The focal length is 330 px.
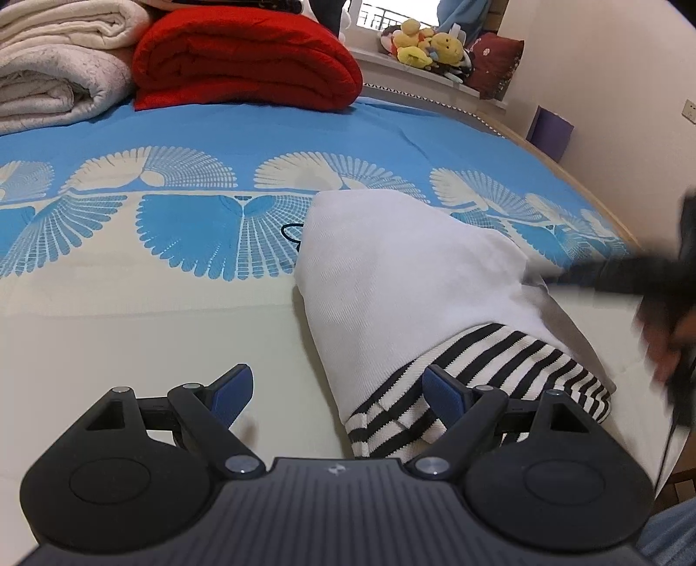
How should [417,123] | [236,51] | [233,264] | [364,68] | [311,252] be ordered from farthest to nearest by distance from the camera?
[364,68] → [417,123] → [236,51] → [233,264] → [311,252]

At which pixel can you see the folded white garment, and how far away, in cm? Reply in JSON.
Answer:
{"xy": [404, 279], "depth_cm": 19.0}

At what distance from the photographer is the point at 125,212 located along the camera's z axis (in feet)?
1.035

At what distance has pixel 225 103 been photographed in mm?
654

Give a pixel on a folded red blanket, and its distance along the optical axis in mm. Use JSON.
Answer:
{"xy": [244, 61], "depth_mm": 575}

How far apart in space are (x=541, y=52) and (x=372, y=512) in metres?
1.884

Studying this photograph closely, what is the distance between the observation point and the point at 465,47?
136.6cm

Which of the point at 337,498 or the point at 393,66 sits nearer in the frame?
the point at 337,498

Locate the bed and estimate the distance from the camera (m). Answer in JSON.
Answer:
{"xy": [131, 314], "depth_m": 0.233}

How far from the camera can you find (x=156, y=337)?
0.745 ft

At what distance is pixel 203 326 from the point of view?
24.6 cm

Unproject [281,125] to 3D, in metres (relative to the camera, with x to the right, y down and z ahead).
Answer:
(-0.126, -0.349, 0.606)

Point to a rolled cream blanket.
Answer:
[57,65]

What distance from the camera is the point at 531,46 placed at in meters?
1.075

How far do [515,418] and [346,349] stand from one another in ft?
0.373

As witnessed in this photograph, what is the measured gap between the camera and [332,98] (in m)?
0.722

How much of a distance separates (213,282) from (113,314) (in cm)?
9.9

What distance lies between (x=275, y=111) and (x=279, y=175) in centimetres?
34.3

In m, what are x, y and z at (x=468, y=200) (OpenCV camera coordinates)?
(0.232, -0.169, 0.547)

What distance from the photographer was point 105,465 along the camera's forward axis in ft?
0.159

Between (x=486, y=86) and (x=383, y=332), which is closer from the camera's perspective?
(x=383, y=332)
